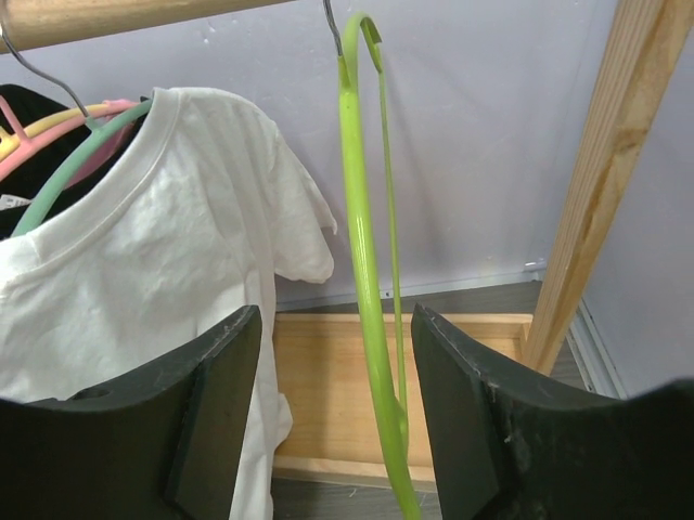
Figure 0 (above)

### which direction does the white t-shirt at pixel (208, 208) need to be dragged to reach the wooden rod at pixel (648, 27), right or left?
right

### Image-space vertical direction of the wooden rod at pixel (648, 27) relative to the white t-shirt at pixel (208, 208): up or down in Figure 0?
up

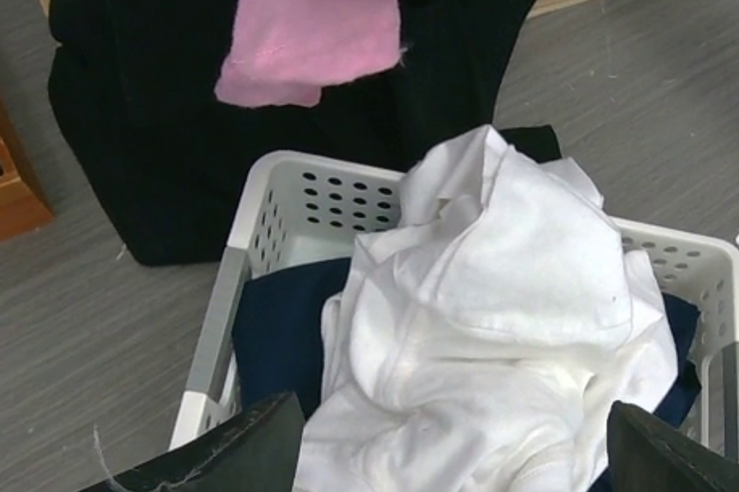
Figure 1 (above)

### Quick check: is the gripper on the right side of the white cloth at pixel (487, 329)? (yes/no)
no

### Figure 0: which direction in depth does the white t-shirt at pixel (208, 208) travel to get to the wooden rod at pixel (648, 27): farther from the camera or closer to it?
closer

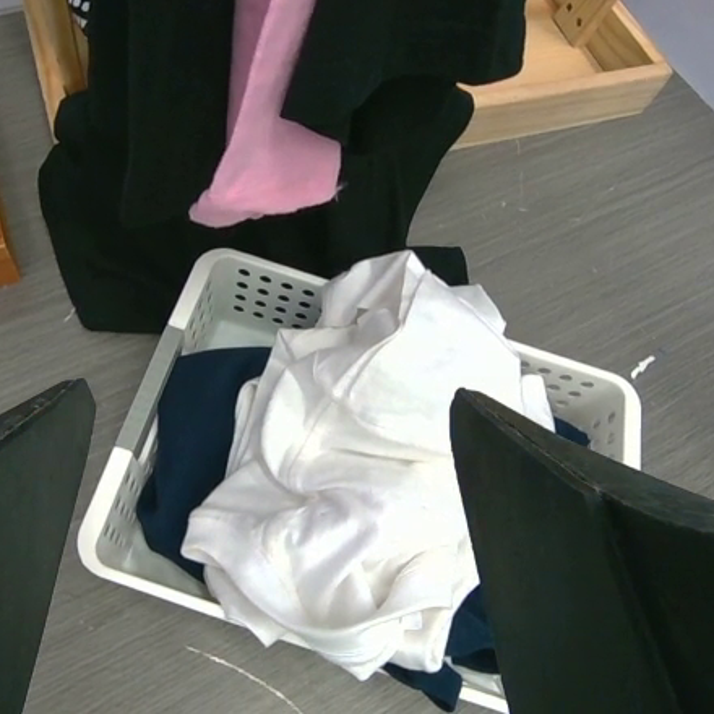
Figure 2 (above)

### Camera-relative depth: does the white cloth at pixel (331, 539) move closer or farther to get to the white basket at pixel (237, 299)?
farther

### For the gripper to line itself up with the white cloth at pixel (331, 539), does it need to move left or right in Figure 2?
right

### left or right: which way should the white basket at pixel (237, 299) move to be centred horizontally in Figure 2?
right

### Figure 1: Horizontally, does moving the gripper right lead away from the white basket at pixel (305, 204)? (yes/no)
yes

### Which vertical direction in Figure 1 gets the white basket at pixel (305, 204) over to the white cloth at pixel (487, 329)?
down

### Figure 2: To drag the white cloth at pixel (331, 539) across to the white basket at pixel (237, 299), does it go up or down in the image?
up

